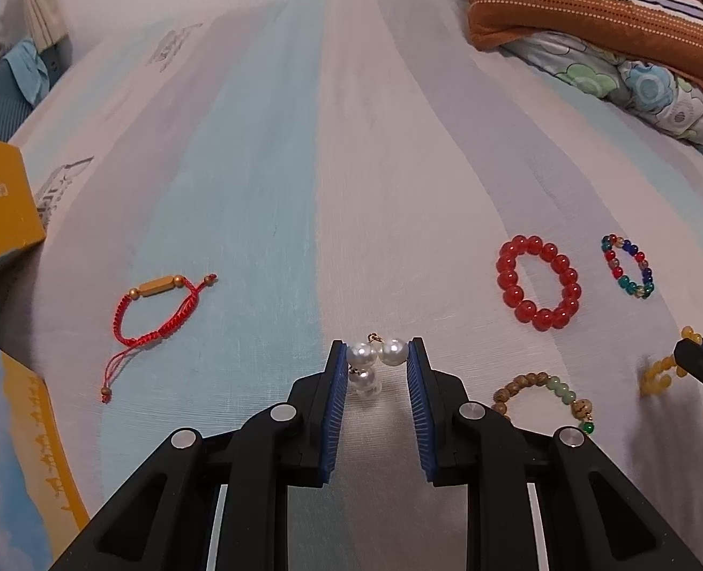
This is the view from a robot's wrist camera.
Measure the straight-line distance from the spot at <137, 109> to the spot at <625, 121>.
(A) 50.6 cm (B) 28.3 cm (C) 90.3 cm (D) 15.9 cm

(C) 90.3 cm

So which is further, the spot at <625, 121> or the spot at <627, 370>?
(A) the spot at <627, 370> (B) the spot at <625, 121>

(B) the spot at <625, 121>

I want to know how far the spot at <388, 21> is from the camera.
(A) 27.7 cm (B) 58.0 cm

(B) 58.0 cm

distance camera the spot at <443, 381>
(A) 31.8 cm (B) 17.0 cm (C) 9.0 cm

(C) 9.0 cm

